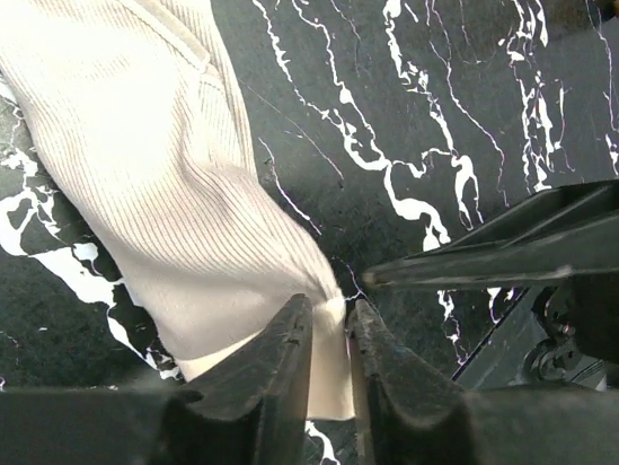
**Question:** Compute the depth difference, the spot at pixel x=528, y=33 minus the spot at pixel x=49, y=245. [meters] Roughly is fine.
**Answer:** ~0.13 m

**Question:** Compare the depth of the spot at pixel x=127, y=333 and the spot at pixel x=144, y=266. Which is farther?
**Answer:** the spot at pixel x=127, y=333

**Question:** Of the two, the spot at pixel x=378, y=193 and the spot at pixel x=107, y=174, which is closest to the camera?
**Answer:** the spot at pixel x=107, y=174

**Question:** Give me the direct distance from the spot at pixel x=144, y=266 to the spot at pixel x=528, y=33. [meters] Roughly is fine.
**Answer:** ~0.28 m

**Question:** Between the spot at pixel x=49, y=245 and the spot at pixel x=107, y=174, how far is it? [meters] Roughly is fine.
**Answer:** ~0.04 m

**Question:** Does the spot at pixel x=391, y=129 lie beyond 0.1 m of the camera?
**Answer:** yes

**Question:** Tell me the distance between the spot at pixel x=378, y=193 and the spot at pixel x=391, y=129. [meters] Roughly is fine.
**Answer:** ~0.03 m

